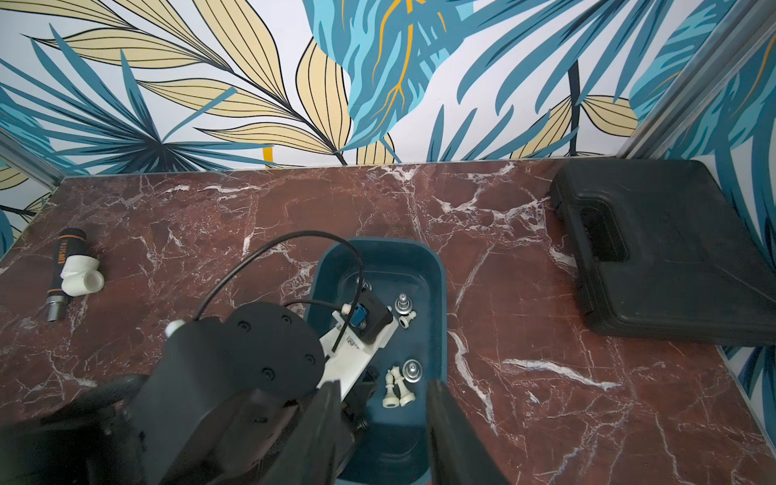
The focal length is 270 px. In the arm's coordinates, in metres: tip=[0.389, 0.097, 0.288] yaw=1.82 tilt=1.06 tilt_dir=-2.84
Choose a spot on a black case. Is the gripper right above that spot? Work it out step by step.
Black case: at (677, 278)
Where the gripper would land: (400, 424)
Error right in the picture ~ 0.319 m
Error up in the picture ~ 0.130 m
Picture right, in the arm's axes = (cos(yaw), sin(yaw)) = (cos(1.82), sin(1.82)) = (-0.247, 0.969)
Picture up, in the arm's axes = (-sin(yaw), cos(yaw)) = (-0.969, -0.247)
Move = error right * picture right + error up * picture up = 0.319 * (-0.247, 0.969) + 0.130 * (-0.969, -0.247) = (-0.205, 0.277) m
Target = tip + move = (0.389, 0.097) + (-0.205, 0.277) = (0.184, 0.374) m
Length of the move = sqrt((-0.205)**2 + 0.277**2) = 0.345 m
Lined up (within 0.02 m)? 0.345 >= 0.02, so no
